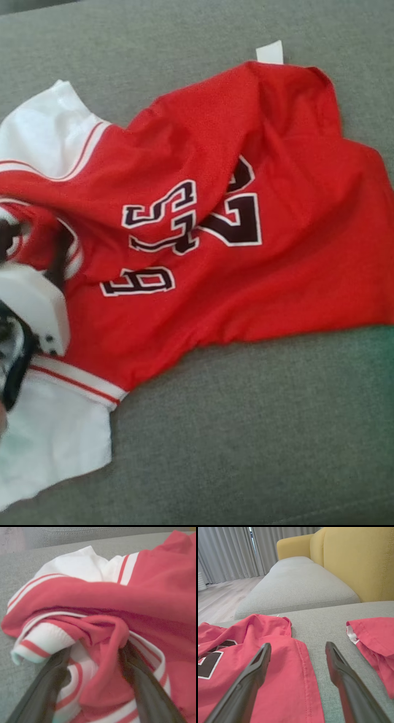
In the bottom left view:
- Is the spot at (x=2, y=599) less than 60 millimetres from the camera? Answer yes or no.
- no
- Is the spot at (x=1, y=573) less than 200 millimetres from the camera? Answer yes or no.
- yes
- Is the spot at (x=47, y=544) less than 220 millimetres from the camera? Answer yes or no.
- no
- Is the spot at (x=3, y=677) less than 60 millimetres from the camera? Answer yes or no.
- no
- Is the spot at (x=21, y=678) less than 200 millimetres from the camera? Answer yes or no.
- yes
